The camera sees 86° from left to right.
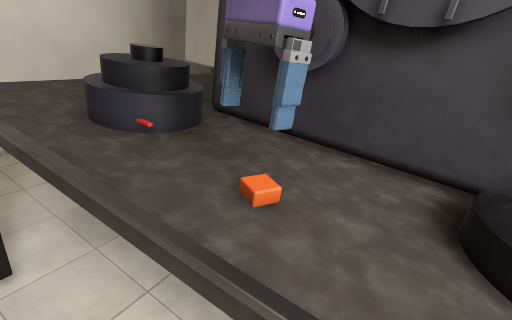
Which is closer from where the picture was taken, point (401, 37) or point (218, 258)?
point (218, 258)

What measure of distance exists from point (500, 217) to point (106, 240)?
3.914 ft

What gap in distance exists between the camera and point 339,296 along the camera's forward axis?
0.859 ft

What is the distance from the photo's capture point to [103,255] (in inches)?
40.16

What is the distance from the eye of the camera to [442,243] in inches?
14.24

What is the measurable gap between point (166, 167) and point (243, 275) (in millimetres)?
255

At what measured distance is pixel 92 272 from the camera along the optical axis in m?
0.95

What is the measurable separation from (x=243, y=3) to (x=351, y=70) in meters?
0.32

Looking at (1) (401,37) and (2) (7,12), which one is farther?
(2) (7,12)

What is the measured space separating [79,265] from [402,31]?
116.5 cm

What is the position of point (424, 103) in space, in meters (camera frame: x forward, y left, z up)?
(0.494, -0.303, 0.102)

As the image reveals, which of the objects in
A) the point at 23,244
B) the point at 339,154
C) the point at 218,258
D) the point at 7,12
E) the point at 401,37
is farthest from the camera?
the point at 7,12

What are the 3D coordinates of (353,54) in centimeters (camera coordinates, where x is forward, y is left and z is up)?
(53.5, -18.9, 20.5)

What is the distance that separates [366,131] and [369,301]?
376 mm

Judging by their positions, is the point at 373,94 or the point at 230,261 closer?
the point at 230,261

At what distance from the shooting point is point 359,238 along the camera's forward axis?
347 millimetres

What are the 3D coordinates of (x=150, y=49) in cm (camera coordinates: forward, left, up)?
(59.1, 22.7, 23.7)

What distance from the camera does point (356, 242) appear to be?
339 mm

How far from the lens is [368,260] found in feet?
1.03

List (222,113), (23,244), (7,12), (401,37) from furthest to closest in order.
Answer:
(7,12) → (23,244) → (222,113) → (401,37)

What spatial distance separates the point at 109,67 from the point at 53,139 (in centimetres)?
17.8

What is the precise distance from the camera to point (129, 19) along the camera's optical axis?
75.46 inches

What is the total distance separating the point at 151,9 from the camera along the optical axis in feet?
6.65
